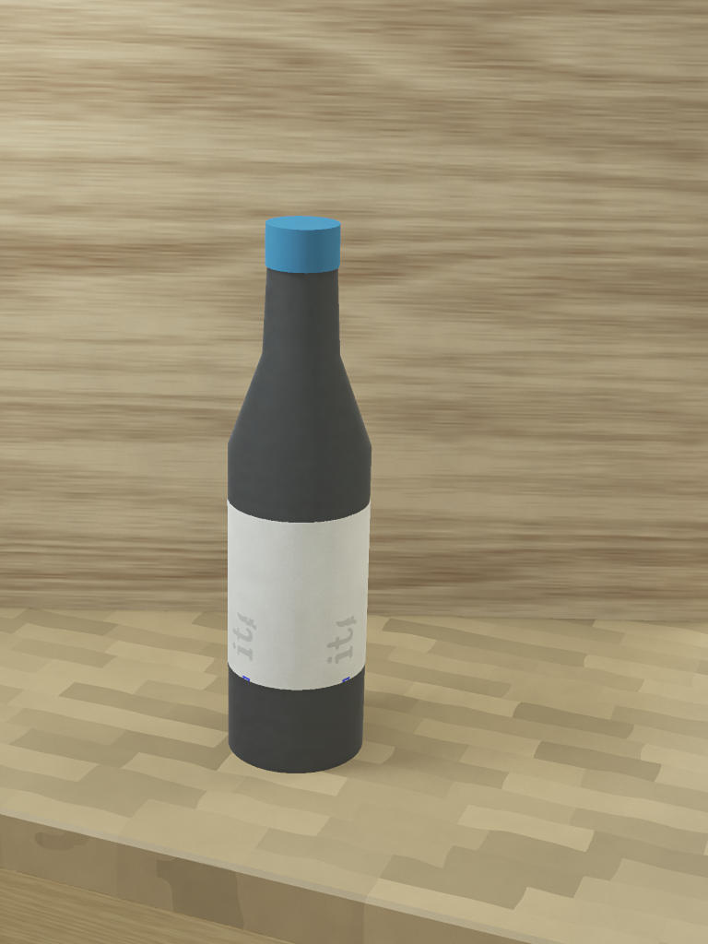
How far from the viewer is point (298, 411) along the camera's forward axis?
0.626 metres

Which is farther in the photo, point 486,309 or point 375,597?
point 375,597

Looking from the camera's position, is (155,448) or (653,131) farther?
(155,448)

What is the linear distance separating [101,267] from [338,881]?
1.068ft

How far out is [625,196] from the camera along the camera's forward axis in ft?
2.470

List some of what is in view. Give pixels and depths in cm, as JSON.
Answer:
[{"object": "bottle", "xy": [298, 523], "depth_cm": 63.3}]

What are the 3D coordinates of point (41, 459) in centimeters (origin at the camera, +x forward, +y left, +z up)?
(79.5, 15.8, 0.6)

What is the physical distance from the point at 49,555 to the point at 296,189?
0.229 meters

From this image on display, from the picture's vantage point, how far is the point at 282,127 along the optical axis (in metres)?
0.741

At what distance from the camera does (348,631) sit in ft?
2.165

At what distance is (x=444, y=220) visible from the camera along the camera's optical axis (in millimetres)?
756

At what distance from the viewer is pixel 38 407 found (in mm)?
786

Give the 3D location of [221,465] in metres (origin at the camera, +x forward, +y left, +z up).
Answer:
(0.797, 0.067, 0.004)

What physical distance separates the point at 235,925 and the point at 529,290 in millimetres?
334

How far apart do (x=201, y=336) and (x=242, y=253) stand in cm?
4.7

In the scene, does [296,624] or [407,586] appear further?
[407,586]

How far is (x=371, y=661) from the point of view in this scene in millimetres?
775

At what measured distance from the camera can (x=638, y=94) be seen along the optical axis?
29.02 inches
